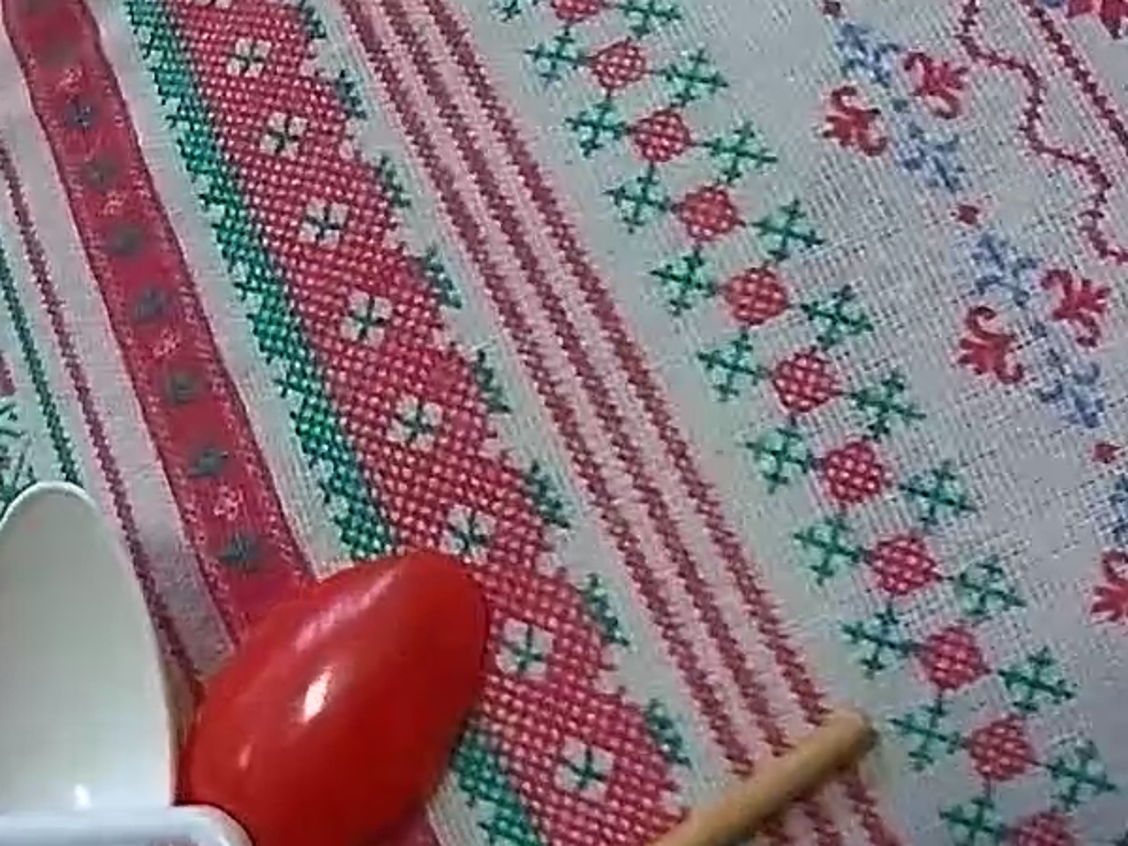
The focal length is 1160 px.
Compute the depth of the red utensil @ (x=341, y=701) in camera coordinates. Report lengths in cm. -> 12.7 centimeters
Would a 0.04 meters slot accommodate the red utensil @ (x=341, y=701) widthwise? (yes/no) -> Yes
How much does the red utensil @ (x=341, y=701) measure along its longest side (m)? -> 0.040 meters
